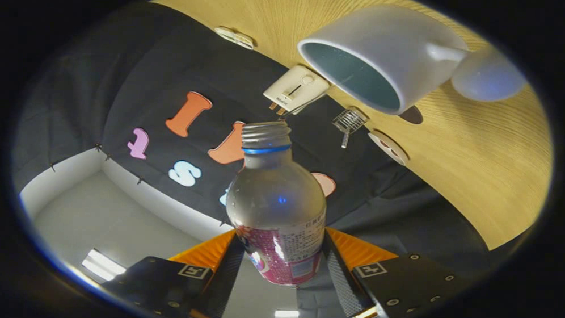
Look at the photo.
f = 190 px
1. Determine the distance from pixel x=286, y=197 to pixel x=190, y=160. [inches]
37.3
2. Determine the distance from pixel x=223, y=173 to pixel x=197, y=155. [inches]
7.2
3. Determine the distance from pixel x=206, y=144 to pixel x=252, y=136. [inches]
32.9
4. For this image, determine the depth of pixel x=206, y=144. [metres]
0.848
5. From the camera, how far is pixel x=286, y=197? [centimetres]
9.4
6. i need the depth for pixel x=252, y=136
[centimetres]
9.5
